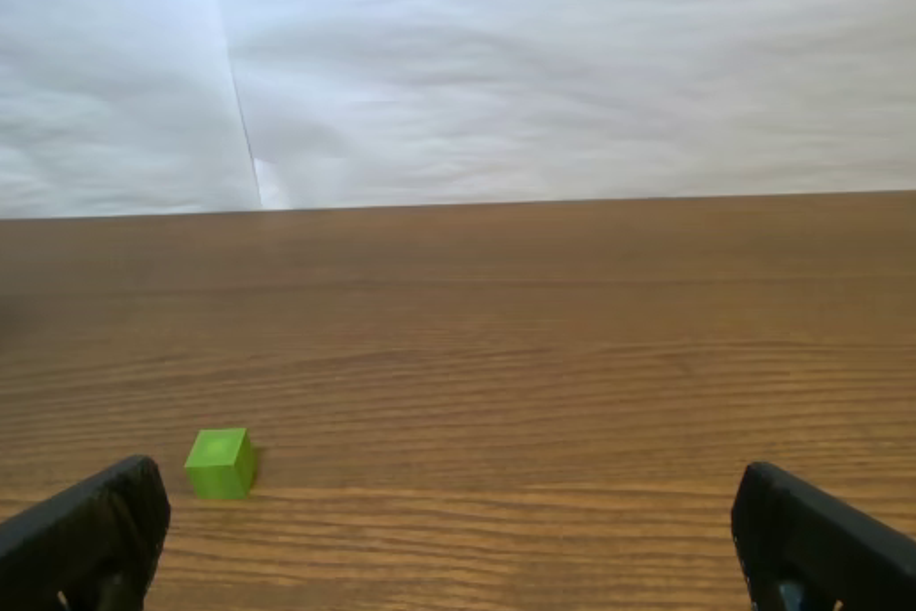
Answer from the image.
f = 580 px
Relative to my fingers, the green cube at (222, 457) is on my left.
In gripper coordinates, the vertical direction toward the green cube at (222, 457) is down.
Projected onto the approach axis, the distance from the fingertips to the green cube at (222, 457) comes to 16 centimeters.
